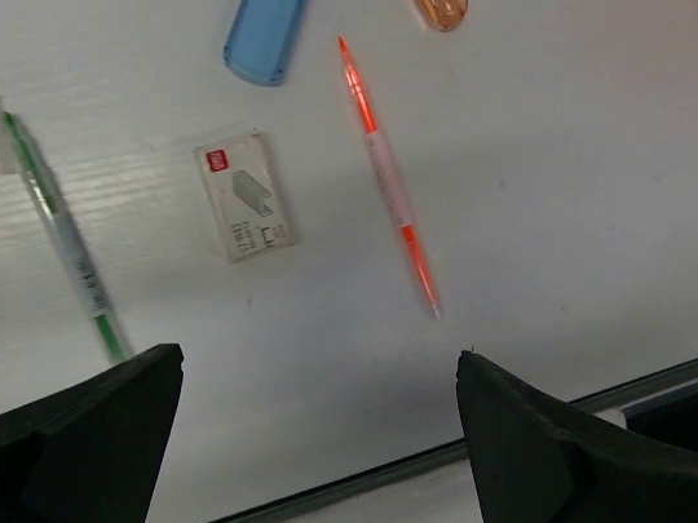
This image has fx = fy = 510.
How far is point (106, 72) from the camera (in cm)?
21.8
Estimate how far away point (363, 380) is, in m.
0.272
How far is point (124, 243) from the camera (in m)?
0.232
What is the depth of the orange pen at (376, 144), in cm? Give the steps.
True size ≈ 14.2 cm
Opposite edges: (340, 47), (440, 314)
Size in the image = √((440 − 340)² + (314 − 47)²) = 285 px
Distance from the camera = focal length × true size ÷ size in the image = 510 × 14.2 ÷ 285 = 25.4 cm
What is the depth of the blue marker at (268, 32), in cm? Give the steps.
True size ≈ 2.7 cm
Opposite edges: (233, 21), (294, 41)
Size in the image = √((294 − 233)² + (41 − 21)²) = 64 px
Distance from the camera = focal length × true size ÷ size in the image = 510 × 2.7 ÷ 64 = 21.5 cm
